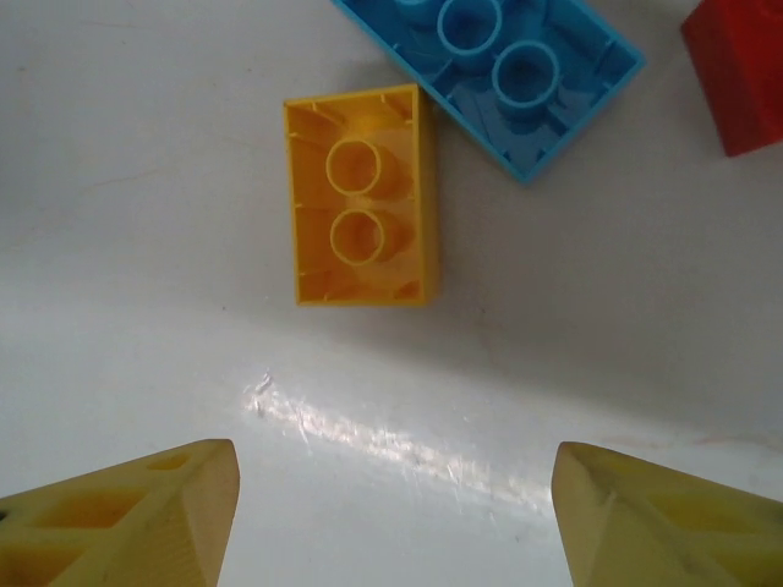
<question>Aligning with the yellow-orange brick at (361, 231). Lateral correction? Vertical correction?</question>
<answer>left 0.3 inches / up 1.3 inches</answer>
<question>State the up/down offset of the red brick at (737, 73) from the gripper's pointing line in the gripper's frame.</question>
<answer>up 2.7 inches</answer>
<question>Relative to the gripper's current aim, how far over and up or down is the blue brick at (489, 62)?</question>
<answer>right 0.8 inches / up 2.8 inches</answer>
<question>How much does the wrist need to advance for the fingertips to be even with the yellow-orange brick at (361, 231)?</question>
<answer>1.6 inches</answer>
